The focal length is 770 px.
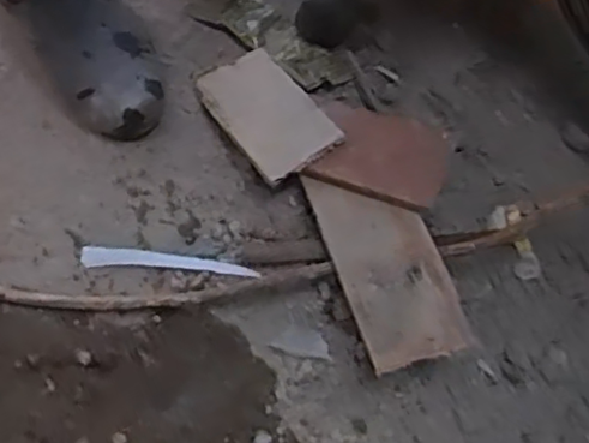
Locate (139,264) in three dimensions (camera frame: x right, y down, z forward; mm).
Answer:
(-135, 37, 672)

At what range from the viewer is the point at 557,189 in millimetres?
724

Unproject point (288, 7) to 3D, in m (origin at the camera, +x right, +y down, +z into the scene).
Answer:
(-0.006, -0.214, 0.757)

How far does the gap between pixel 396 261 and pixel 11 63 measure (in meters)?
0.41

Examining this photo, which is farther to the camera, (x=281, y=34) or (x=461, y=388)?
(x=281, y=34)

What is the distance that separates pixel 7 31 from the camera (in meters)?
0.73

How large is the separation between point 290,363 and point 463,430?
0.455ft

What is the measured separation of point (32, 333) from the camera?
2.090ft

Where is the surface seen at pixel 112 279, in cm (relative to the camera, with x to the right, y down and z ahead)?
(-15.7, 4.9, 66.4)

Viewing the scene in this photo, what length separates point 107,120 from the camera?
673mm

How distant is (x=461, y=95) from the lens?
2.458ft

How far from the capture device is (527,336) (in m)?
0.68

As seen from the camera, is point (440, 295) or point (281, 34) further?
point (281, 34)

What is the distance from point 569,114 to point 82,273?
0.46 meters

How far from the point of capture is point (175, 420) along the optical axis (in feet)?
2.07

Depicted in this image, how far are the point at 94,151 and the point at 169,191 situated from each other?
0.08 metres

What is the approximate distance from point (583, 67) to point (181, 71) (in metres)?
0.37

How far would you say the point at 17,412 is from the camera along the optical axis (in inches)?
24.26

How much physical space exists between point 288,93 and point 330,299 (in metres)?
0.19

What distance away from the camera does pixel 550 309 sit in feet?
2.27
